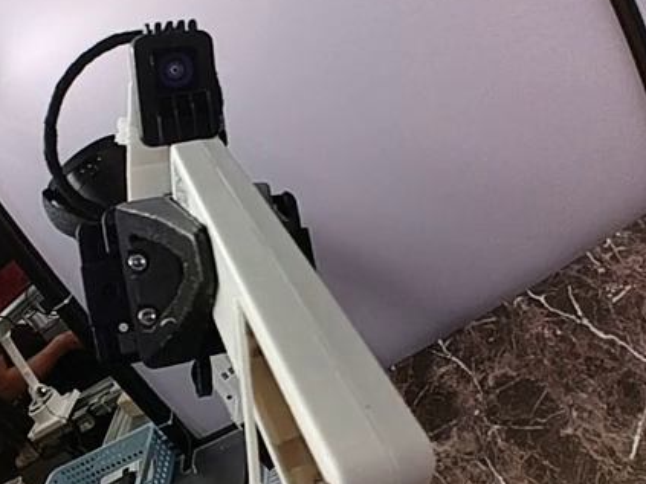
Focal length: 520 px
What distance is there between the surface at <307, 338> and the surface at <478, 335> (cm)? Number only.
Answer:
70
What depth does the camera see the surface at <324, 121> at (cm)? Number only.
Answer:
72
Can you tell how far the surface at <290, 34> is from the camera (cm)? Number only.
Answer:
68
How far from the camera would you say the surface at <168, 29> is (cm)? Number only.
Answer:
20
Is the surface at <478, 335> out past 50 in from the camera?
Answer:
no
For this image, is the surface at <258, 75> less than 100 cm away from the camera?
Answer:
yes
